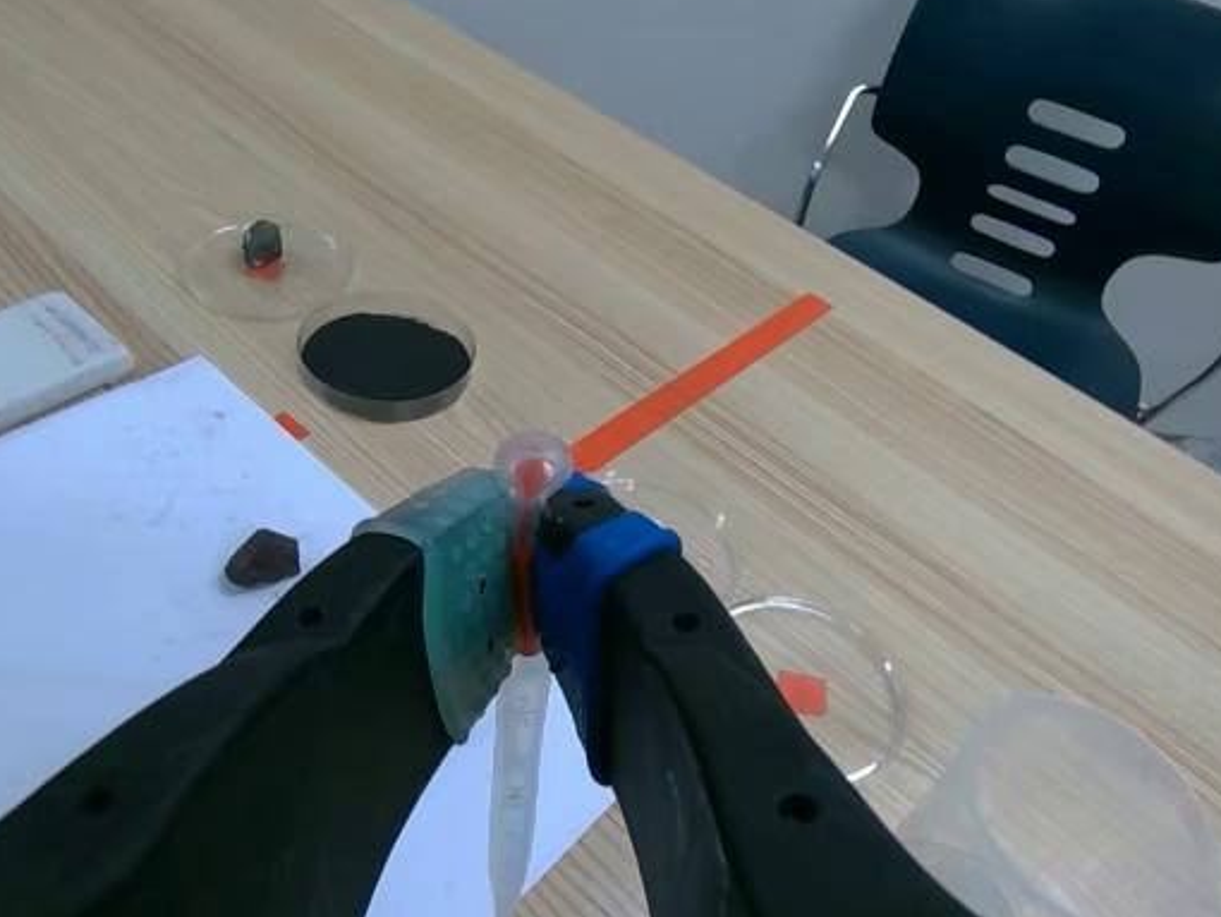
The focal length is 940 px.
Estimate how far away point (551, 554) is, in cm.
11.5
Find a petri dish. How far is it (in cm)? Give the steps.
Location: (836, 678)
Edge pixels: (780, 598), (895, 757)
Size in pixels = sqrt((895 - 780)^2 + (757 - 598)^2) = 196 px
True size: about 8.4 cm
Depth = focal length * true size / size in pixels = 940 * 8.4 / 196 = 40.3 cm
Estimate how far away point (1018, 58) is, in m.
1.026
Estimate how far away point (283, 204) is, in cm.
56.1
